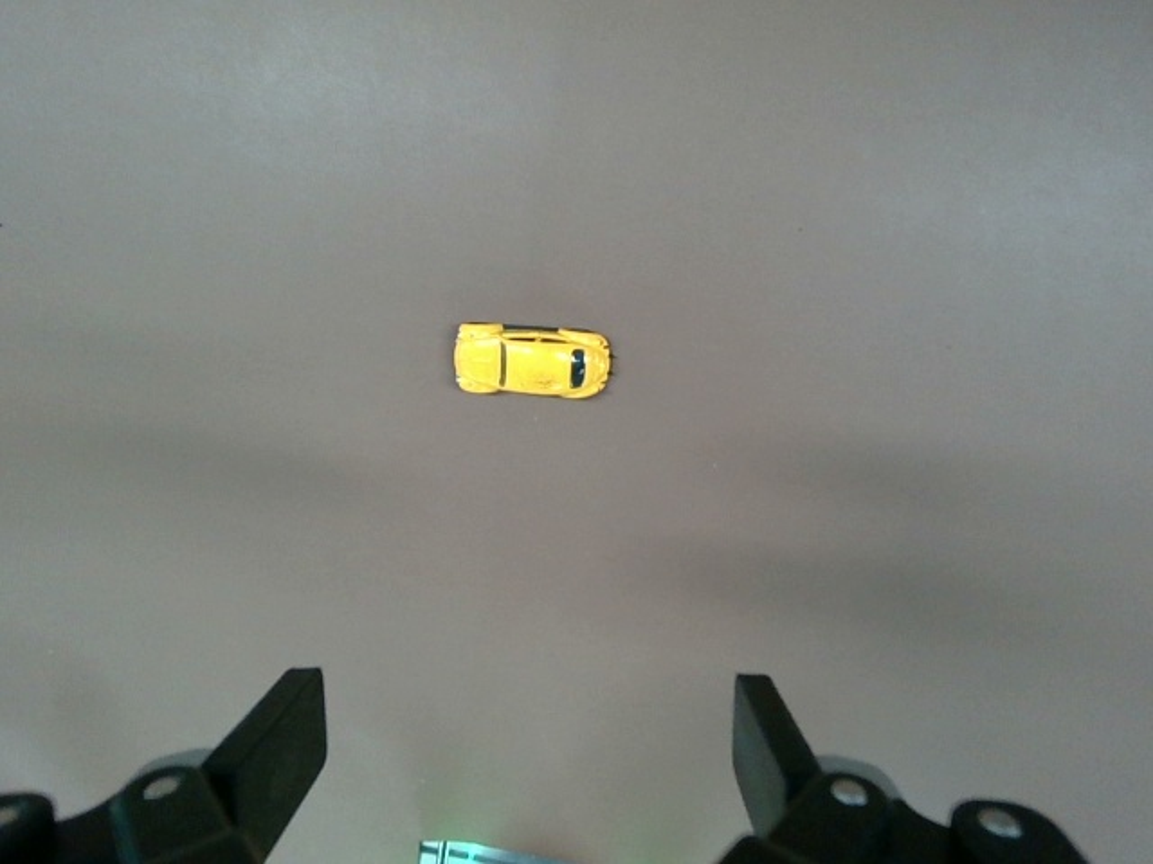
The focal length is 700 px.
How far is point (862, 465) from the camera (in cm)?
49.2
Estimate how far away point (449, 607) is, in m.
0.548
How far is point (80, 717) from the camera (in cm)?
60.5
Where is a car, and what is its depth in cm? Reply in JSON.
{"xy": [532, 360], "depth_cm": 45.8}
